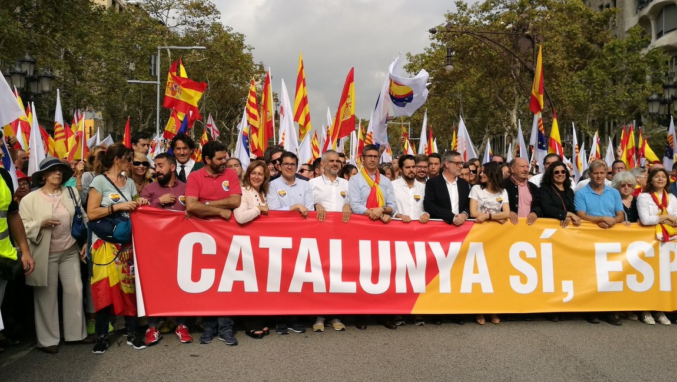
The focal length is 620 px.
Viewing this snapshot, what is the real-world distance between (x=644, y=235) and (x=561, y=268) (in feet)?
3.60

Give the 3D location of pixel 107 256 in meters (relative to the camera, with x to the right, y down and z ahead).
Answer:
(-2.17, 0.62, 5.80)

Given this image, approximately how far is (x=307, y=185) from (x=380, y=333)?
177 cm

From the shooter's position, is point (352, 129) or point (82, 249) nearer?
point (82, 249)

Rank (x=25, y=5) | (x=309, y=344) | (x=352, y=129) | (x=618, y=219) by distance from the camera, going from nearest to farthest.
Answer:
(x=309, y=344) → (x=618, y=219) → (x=352, y=129) → (x=25, y=5)

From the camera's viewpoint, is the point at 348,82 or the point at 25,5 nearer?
the point at 348,82

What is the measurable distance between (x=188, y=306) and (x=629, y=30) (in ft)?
131

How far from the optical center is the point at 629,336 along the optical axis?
625 centimetres

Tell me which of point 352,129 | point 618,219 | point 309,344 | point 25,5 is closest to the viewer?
point 309,344

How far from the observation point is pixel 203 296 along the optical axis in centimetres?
618

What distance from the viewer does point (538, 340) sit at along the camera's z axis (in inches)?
237

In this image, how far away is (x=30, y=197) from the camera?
563 cm

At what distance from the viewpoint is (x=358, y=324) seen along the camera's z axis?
659 centimetres

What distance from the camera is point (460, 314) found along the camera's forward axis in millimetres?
7032

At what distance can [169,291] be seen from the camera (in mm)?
6126

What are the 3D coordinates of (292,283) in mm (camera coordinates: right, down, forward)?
(-479, 958, 6394)

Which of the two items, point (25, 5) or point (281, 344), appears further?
point (25, 5)

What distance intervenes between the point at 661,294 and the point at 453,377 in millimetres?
3370

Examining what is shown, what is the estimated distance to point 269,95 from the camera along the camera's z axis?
446 inches

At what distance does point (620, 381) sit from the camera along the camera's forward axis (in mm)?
4831

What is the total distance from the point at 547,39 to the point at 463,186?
2642 centimetres

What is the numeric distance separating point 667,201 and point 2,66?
22.4 meters

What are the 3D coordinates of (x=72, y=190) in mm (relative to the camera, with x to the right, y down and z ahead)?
(-2568, -6, 5939)
